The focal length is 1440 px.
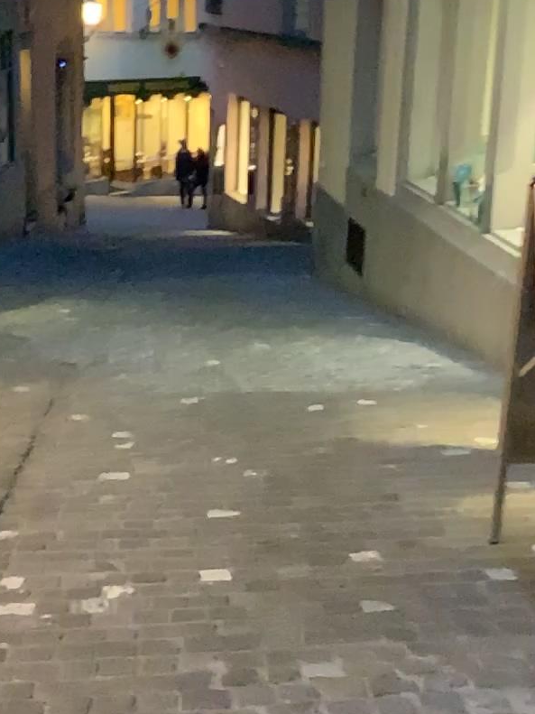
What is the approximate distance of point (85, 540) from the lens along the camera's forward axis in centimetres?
431

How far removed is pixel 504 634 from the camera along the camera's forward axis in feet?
11.5

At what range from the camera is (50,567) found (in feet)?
13.3

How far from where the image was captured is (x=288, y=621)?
362 centimetres
